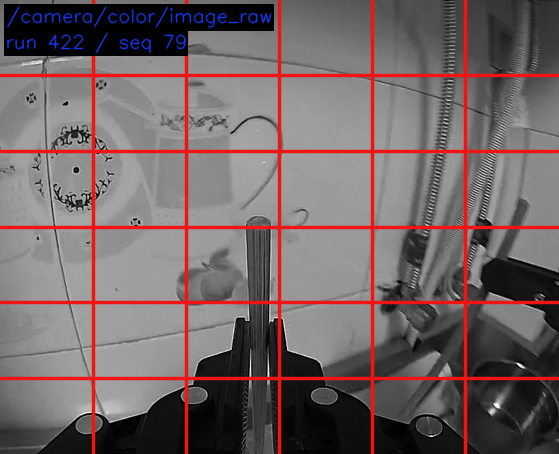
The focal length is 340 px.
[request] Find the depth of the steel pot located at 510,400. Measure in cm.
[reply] 44.5 cm
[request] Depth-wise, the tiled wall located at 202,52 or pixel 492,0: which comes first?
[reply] the tiled wall located at 202,52
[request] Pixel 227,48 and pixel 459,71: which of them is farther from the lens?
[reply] pixel 459,71
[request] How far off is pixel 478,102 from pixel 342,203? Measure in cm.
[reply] 29.2 cm
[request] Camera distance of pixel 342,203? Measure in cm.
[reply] 35.3 cm
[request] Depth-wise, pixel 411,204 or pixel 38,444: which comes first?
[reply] pixel 38,444
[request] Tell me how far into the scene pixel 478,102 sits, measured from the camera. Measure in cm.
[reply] 42.3 cm
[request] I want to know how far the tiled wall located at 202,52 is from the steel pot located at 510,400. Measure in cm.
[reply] 68.1 cm
